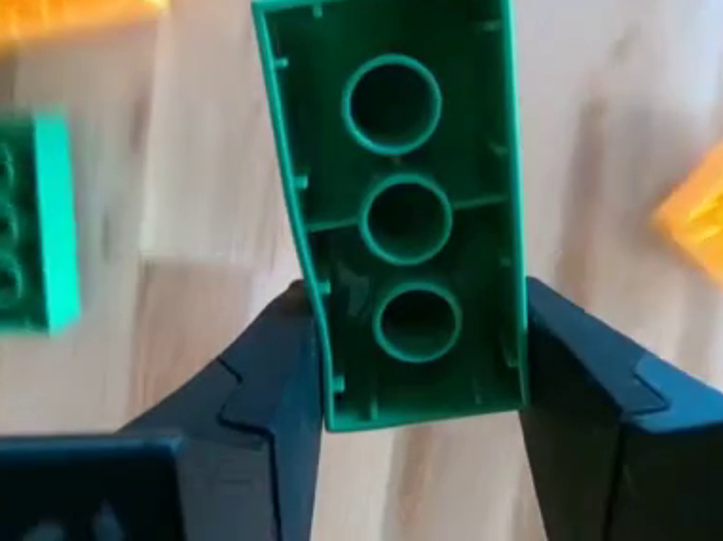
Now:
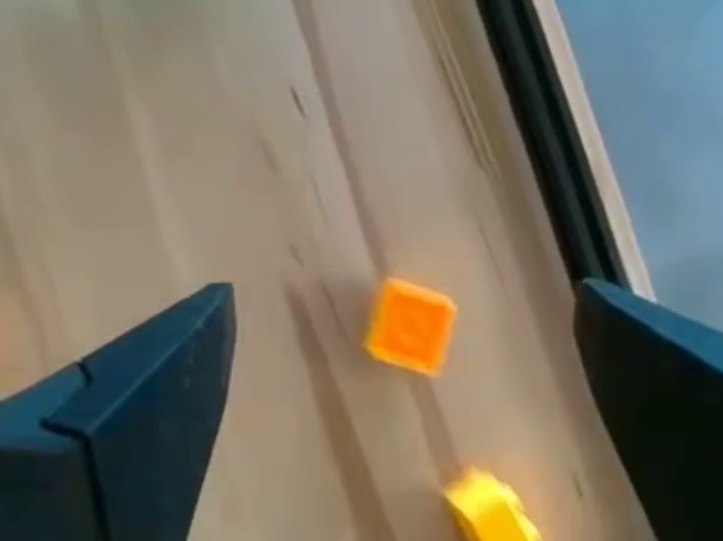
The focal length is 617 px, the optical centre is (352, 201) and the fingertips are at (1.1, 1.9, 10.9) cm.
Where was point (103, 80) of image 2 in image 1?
out of view
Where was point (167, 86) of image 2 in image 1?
out of view
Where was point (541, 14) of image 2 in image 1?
out of view
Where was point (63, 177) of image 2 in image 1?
out of view
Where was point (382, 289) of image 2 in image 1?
[717, 153]
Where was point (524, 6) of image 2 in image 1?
out of view
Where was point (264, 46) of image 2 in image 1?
out of view
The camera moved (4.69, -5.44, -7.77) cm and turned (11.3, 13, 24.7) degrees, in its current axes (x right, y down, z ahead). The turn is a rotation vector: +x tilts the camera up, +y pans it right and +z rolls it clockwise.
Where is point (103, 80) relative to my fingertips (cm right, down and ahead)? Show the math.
Match in image 1: out of view, so can't triangulate
Depth by eye ≈ 28.0 cm
Right of the camera = (x - centre x) · depth / focal length = (103 - 352) · 28.0 / 617 = -11.3 cm
Down from the camera = (y - centre y) · depth / focal length = (80 - 201) · 28.0 / 617 = -5.5 cm
Offset = (right, down, depth) - fingertips = (-11.3, -5.5, 28.0) - (1.1, 1.9, 10.9) = (-12.4, -7.4, 17.1) cm
Is that point where the fingertips would close? no
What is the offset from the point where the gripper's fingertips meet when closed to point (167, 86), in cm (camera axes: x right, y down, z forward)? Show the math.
Match in image 1: out of view, so can't triangulate
Depth by eye ≈ 28.6 cm
Right of the camera = (x - centre x) · depth / focal length = (167 - 352) · 28.6 / 617 = -8.6 cm
Down from the camera = (y - centre y) · depth / focal length = (86 - 201) · 28.6 / 617 = -5.3 cm
Offset = (right, down, depth) - fingertips = (-8.6, -5.3, 28.6) - (1.1, 1.9, 10.9) = (-9.7, -7.2, 17.7) cm
Is that point where the fingertips would close? no
